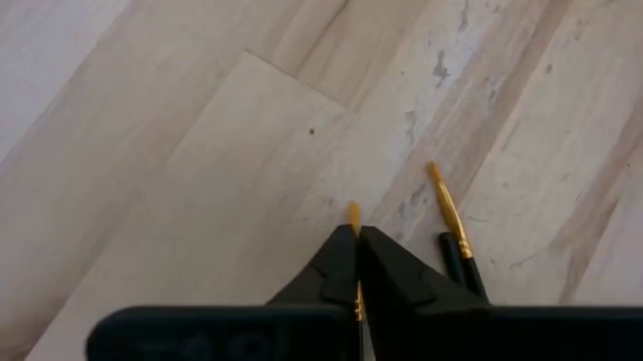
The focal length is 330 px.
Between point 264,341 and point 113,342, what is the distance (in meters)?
0.02

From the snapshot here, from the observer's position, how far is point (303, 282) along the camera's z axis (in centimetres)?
6.7

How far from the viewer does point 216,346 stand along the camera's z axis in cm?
3.7

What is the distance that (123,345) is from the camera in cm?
3.7

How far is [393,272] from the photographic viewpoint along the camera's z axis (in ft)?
0.24

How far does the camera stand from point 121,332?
0.04m

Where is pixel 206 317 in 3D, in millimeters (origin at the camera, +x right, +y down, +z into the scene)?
(-13, 15, 36)

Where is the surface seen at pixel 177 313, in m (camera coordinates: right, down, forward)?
(-0.016, 0.015, 0.036)

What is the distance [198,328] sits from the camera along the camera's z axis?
3.6 centimetres

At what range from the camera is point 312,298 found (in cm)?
6.2

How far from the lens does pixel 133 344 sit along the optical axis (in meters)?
0.04

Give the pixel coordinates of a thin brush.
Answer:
(354,218)
